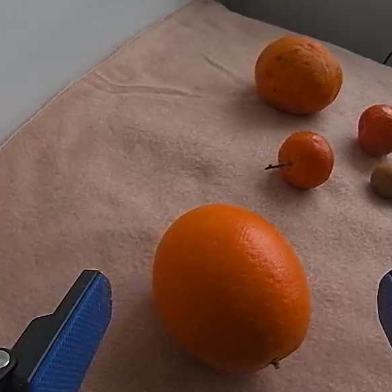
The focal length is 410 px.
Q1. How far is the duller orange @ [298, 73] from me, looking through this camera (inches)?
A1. about 12.3 in

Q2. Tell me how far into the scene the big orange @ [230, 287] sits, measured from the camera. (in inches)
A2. about 5.7 in

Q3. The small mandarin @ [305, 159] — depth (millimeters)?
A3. about 258 mm

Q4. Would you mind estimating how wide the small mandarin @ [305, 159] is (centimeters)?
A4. about 3.8 cm

